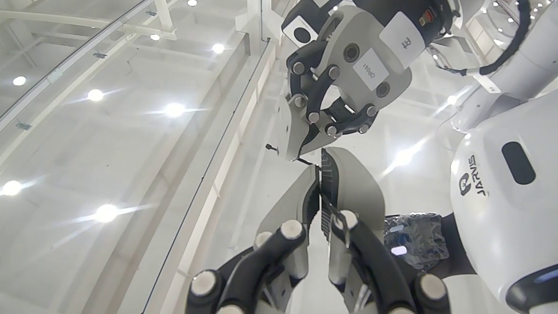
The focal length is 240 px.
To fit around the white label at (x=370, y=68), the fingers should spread 18 mm.
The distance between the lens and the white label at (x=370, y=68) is 170 mm.
